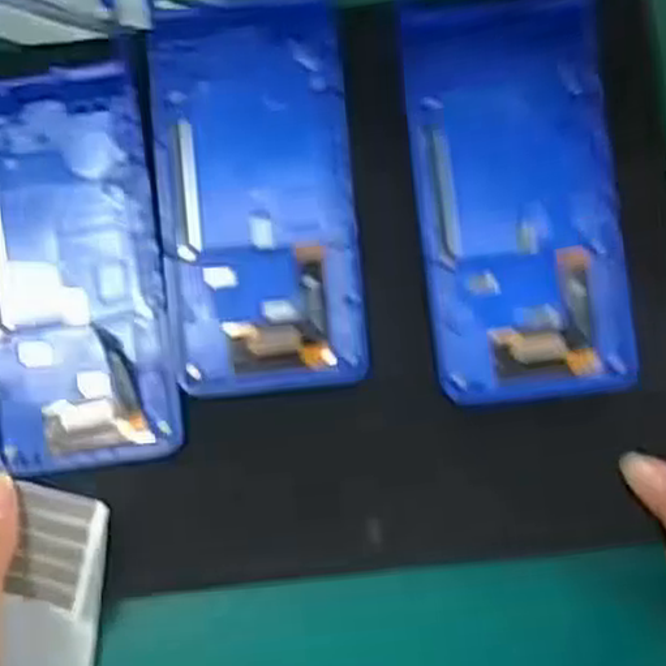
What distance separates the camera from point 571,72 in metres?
0.42

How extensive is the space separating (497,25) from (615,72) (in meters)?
0.05

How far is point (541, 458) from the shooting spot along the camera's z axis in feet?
1.34

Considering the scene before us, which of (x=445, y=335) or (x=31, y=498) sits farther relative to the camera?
(x=445, y=335)

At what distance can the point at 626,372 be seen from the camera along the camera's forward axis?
0.40 meters

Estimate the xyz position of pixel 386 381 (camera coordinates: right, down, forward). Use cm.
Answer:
(2.3, 2.1, 41.4)

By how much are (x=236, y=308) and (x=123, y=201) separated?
6.8 cm

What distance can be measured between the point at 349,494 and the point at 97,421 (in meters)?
0.12

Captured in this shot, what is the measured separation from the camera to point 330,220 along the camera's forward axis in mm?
410

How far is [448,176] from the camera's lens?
0.42m

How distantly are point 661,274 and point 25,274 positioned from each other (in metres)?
0.28

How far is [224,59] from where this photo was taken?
0.42 metres

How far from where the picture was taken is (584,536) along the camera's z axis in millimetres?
405

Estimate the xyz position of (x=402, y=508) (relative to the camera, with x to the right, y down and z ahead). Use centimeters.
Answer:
(3.0, 7.8, 41.4)

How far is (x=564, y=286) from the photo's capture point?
40.8 centimetres

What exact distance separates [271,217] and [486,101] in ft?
0.34

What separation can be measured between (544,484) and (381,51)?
0.653 feet

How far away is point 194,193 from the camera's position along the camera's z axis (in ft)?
1.36

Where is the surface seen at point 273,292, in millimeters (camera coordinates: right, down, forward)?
(-26, -17, 407)

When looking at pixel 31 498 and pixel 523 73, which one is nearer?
pixel 31 498

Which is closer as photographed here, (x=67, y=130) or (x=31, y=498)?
(x=31, y=498)
